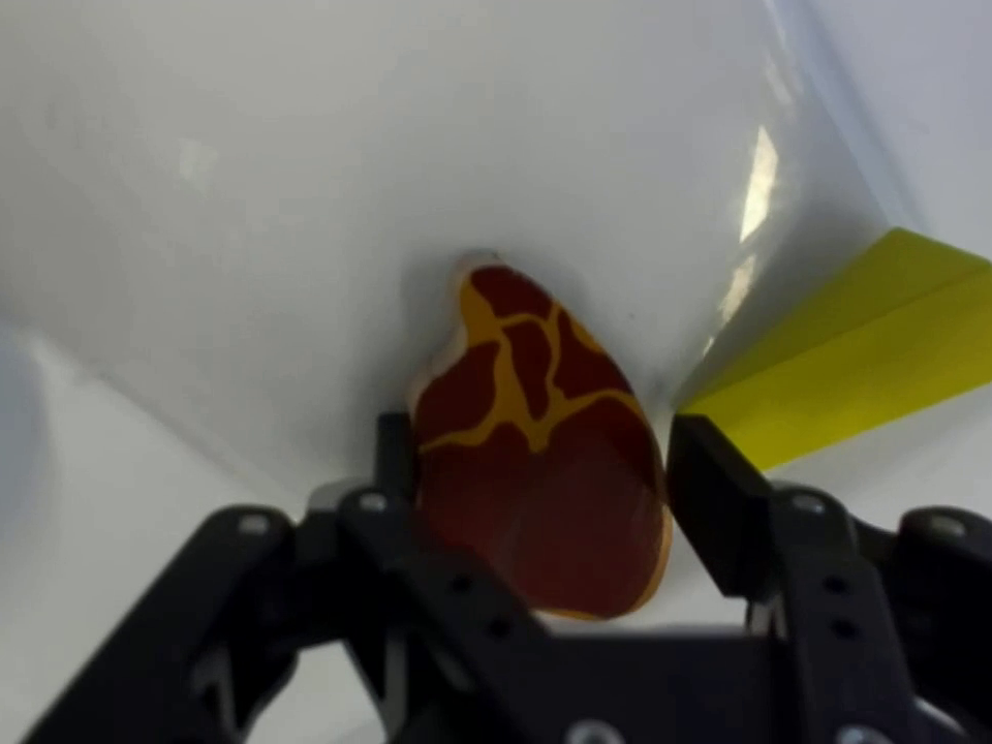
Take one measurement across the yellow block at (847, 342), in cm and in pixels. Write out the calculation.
Physical size ≈ 3.1 cm
Opposite edges: (824, 286), (881, 424)
Size in the image = sqrt((881 - 824)^2 + (424 - 286)^2) = 149 px
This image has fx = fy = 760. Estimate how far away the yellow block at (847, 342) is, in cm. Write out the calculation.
Distance from the camera = focal length * physical size / size in the image = 760 * 3.1 / 149 = 15.8 cm
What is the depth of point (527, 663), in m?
0.08
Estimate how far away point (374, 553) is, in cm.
10.7
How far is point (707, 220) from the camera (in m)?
0.16
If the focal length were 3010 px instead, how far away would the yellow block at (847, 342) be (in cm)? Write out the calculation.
Distance from the camera = focal length * physical size / size in the image = 3010 * 3.1 / 149 = 62.6 cm
